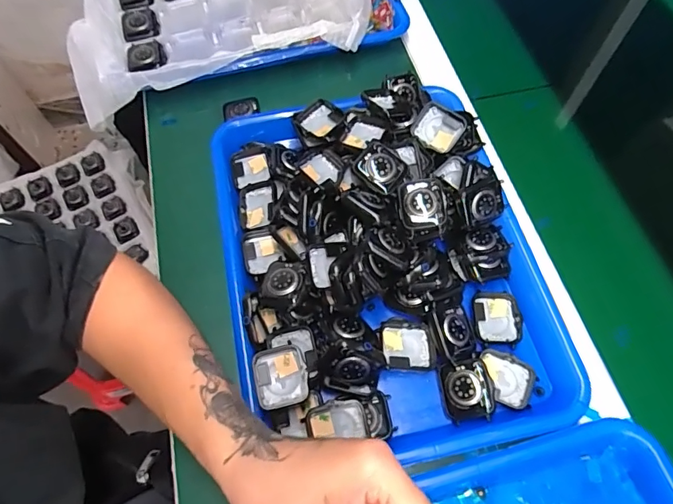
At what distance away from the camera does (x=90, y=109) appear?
48.6cm

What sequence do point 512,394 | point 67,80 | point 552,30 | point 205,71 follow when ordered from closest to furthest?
point 512,394, point 205,71, point 552,30, point 67,80

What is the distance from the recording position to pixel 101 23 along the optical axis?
1.596 ft

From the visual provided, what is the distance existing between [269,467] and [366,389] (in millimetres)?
121

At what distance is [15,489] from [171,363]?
0.125 meters

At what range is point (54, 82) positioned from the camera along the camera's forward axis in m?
1.353

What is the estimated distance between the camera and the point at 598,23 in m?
0.759

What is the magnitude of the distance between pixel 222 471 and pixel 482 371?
198 mm

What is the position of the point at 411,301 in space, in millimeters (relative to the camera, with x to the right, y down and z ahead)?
(61, 40, 367)

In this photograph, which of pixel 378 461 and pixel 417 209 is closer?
pixel 378 461

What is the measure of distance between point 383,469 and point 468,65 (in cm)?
79.3

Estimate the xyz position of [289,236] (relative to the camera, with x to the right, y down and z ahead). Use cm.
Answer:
(-4.0, -1.4, 39.4)

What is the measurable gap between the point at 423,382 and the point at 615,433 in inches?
5.29

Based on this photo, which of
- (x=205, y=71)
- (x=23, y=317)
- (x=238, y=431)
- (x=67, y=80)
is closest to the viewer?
(x=238, y=431)

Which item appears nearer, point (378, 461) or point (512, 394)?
point (378, 461)

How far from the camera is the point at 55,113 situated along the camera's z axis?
4.438 ft

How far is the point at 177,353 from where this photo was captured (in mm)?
294

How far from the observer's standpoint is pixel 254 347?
0.341 metres

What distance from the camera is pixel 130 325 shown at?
0.308 metres

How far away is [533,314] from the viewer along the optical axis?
1.265 feet

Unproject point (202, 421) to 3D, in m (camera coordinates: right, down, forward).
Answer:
(-0.078, 0.098, 0.263)

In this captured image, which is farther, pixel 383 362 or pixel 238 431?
pixel 383 362

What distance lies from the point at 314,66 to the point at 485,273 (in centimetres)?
30.7
